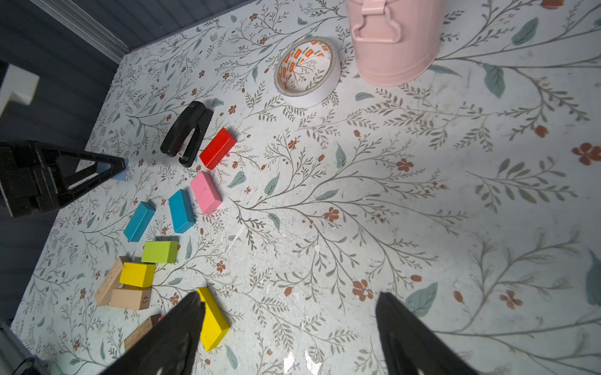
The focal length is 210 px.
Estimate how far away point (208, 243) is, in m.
0.30
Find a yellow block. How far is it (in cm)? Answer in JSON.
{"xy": [136, 274], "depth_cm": 32.5}
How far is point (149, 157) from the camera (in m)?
0.43
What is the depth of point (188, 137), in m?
0.39
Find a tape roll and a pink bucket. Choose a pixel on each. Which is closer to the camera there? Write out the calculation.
Tape roll: at (307, 72), depth ≈ 31.4 cm
Pink bucket: at (395, 27), depth ≈ 18.5 cm
Comparison: 18.5 < 31.4
Answer: pink bucket
